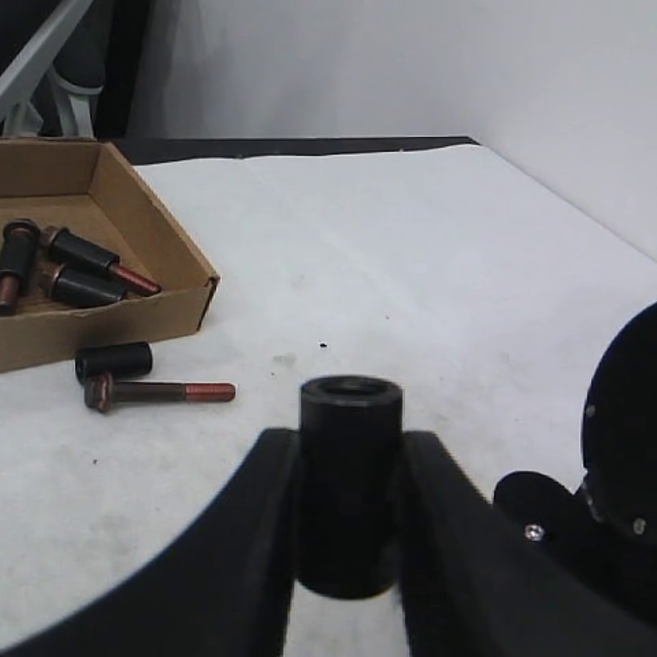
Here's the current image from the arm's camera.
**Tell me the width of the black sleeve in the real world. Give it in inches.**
0.6 inches

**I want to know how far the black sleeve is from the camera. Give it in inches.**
4.2 inches

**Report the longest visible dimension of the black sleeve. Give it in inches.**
1.4 inches

